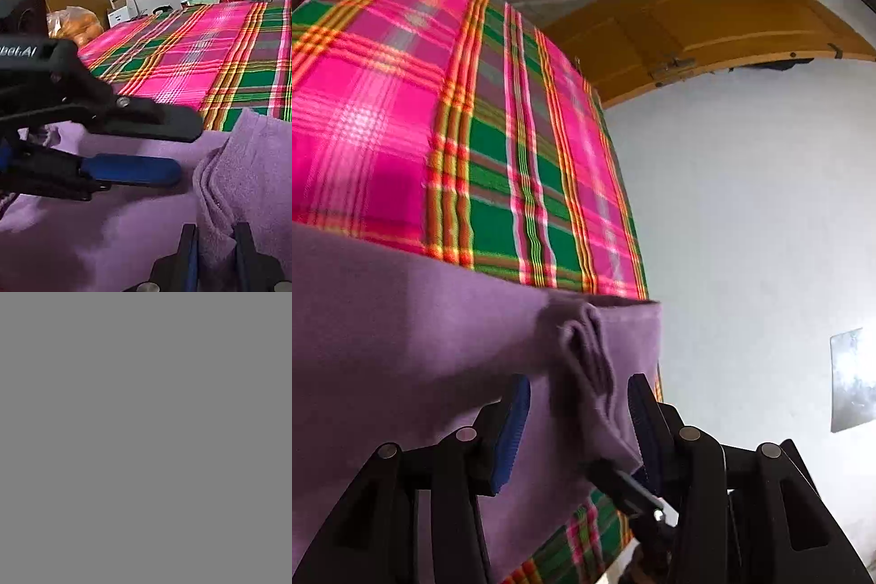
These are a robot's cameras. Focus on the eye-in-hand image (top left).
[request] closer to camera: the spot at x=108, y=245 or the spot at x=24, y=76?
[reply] the spot at x=24, y=76
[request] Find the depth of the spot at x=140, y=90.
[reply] 0.367 m
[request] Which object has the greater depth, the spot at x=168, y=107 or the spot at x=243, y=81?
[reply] the spot at x=243, y=81
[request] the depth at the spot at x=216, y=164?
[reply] 0.147 m
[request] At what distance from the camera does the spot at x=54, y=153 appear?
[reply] 0.183 m
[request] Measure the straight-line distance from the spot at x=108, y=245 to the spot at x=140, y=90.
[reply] 0.224 m
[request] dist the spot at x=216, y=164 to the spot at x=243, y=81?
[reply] 0.183 m
